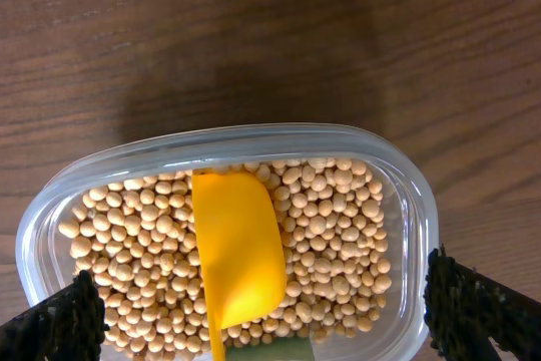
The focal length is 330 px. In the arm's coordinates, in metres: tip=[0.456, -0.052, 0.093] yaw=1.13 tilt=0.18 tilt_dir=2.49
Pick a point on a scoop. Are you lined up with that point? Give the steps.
Scoop: at (236, 225)
Spot straight below the gripper: (249, 242)
Error right in the picture ≈ -0.004 m
Error up in the picture ≈ 0.007 m
Picture right, in the arm's axes = (cos(yaw), sin(yaw)) = (cos(1.13), sin(1.13)) = (0.427, 0.904)
Picture up, in the arm's axes = (-sin(yaw), cos(yaw)) = (-0.904, 0.427)
Move = error right * picture right + error up * picture up = -0.004 * (0.427, 0.904) + 0.007 * (-0.904, 0.427) = (-0.008, -0.001) m
Goal = tip + move = (0.456, -0.052) + (-0.008, -0.001) = (0.448, -0.053) m
Distance to move = sqrt((-0.008)^2 + (-0.001)^2) = 0.008 m
Lined up (within 0.02 m)? 0.008 < 0.02, so yes
